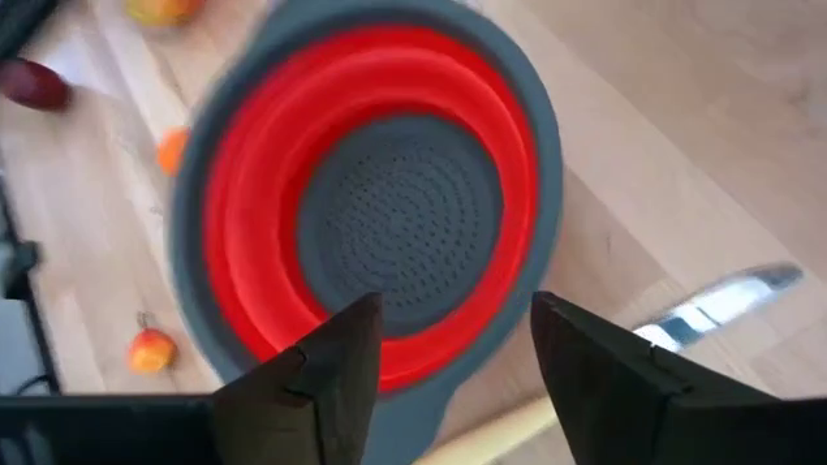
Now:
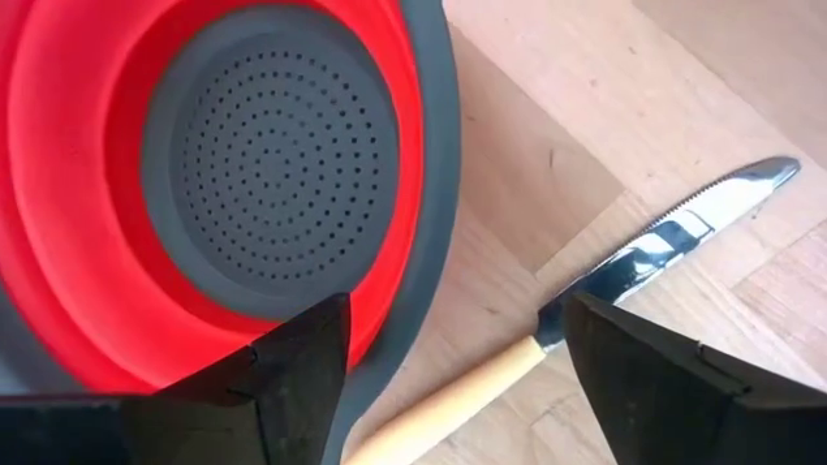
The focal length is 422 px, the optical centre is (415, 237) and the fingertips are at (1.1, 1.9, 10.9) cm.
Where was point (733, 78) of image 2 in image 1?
[748, 203]
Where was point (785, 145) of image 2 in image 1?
[789, 256]
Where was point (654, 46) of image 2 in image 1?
[690, 175]
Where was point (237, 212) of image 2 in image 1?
[360, 251]
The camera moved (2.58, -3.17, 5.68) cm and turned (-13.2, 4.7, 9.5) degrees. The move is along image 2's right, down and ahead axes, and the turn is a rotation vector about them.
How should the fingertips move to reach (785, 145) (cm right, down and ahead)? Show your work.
Same point in image 1: (789, 256)
Lens distortion: small
Without the rotation = (789, 256) rotated by (13.2, -4.7, -9.5) degrees = (732, 102)
Disparity in x = 732 - 785 = -53 px
Pixels from centre = 732 - 415 = 317 px
Depth = (focal length * move right - pixels from centre * move ahead) / disparity = (422 * 2.58 - 317 * 5.68) / (-53) = (1088.76 - 1800.56) / (-53) = -711.8 / (-53) = 13.4 cm
Right of the camera ~ 11.9 cm
Down from the camera ~ -3.0 cm
Offset = (right, down, depth) - fingertips = (11.9, -3.0, 13.4) - (1.1, 1.9, 10.9) = (10.8, -4.9, 2.5) cm
If I closed now, would that point be between the fingertips? no
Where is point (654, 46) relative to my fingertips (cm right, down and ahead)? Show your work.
Same point in image 1: (690, 175)
Lens distortion: small, but the shift is too small to rely on once the turn is undone
Estimated depth ~ 14.8 cm
Right of the camera ~ 8.5 cm
Down from the camera ~ -6.8 cm
Offset = (right, down, depth) - fingertips = (8.5, -6.8, 14.8) - (1.1, 1.9, 10.9) = (7.4, -8.7, 3.9) cm
If I closed now, would that point be between the fingertips? no
